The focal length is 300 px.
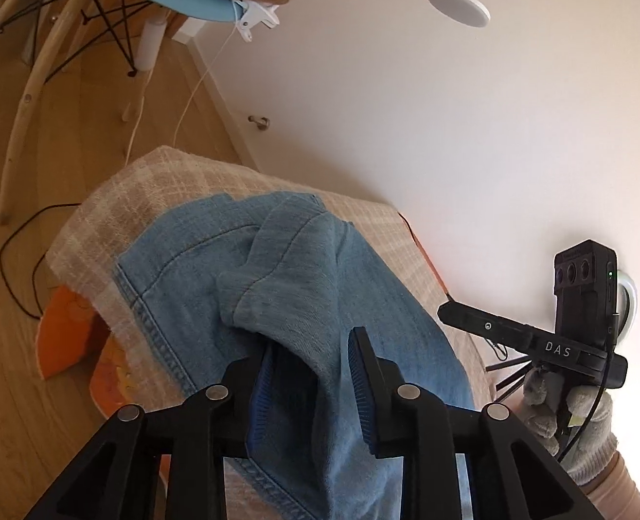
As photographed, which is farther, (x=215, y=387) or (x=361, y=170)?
(x=361, y=170)

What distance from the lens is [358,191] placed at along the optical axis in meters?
0.80

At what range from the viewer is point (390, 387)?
0.08 meters

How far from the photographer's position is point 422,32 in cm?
63.9

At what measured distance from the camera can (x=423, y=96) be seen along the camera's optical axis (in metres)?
0.68

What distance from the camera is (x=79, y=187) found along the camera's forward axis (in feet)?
1.45

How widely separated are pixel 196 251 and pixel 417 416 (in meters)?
0.14

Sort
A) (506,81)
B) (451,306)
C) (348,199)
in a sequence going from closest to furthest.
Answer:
1. (451,306)
2. (348,199)
3. (506,81)

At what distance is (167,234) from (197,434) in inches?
4.97

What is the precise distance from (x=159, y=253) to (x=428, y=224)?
67.6 cm

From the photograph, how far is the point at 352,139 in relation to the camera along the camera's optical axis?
78.6cm

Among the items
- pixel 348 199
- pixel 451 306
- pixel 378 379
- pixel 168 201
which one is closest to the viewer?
pixel 378 379

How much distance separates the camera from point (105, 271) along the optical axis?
0.563ft

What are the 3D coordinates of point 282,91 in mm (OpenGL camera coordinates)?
(-120, 556, -874)

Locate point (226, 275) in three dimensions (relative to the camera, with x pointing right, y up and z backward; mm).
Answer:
(-51, -8, -158)

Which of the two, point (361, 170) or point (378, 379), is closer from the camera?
point (378, 379)

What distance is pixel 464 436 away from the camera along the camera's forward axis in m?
0.06

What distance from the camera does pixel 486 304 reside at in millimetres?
666

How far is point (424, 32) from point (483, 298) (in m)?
0.75

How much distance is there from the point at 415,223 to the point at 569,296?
0.56 m

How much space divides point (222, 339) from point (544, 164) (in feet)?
2.54

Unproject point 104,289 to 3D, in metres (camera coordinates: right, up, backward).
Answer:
(-0.151, -0.021, -0.171)

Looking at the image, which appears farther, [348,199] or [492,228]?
[492,228]
